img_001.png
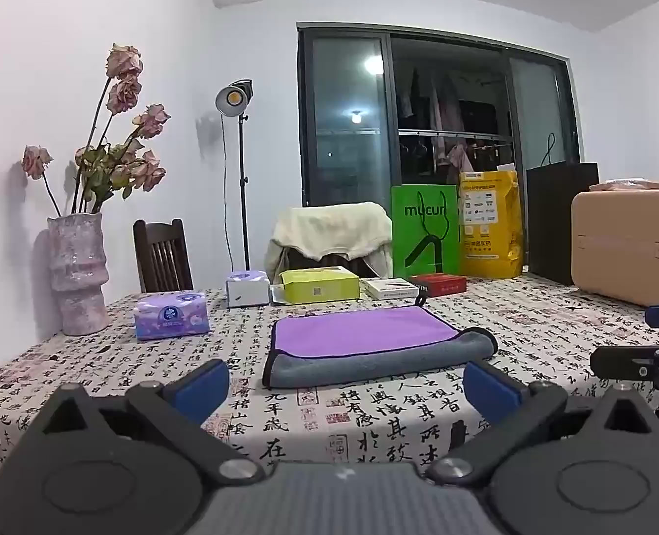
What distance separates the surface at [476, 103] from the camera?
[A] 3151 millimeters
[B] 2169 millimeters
A
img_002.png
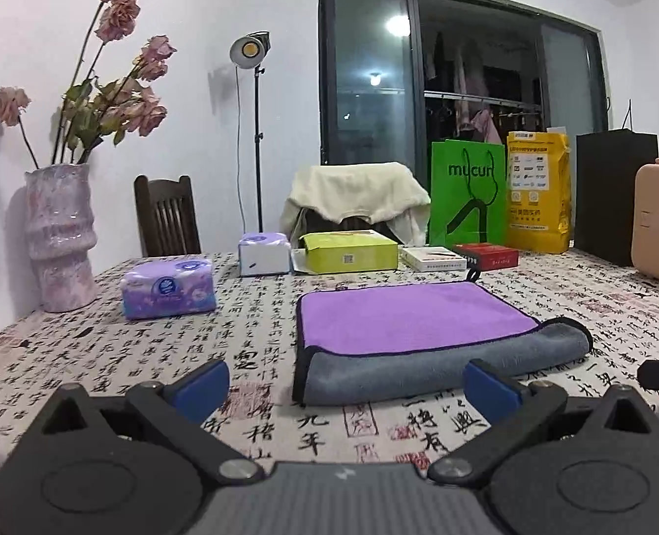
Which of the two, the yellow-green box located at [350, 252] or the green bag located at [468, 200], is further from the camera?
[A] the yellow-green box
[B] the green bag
B
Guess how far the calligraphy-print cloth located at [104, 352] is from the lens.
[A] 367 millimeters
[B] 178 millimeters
A
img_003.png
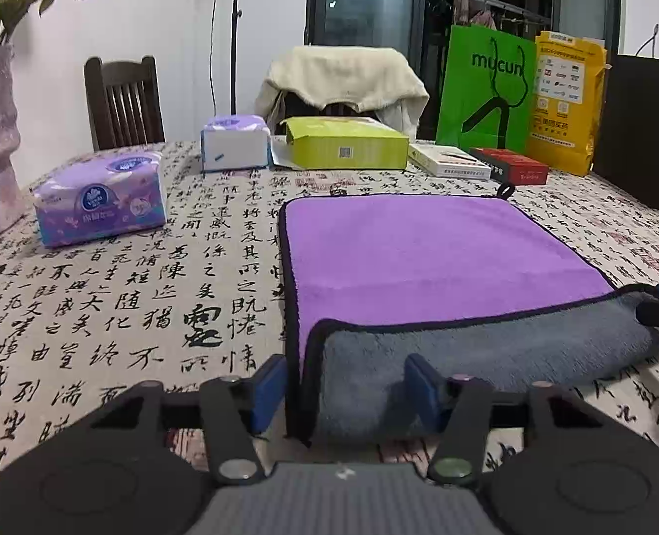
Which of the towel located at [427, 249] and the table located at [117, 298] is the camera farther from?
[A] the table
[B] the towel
B
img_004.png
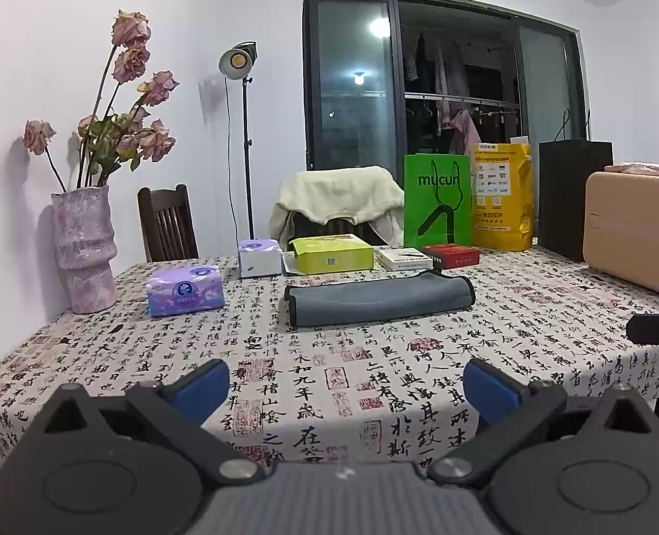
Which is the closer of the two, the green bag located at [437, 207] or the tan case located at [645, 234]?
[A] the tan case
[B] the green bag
A
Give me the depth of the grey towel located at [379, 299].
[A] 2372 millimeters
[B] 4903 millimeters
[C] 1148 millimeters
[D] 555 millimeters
D
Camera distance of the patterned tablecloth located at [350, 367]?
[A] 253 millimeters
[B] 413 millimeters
B
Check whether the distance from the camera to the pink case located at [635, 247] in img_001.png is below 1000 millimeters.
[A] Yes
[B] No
A
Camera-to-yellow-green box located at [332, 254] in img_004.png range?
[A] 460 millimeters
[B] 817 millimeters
B
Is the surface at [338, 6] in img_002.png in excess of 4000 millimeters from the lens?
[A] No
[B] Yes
A
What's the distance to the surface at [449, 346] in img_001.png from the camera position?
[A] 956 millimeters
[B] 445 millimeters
B
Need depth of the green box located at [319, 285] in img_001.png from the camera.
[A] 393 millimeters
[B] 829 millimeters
B
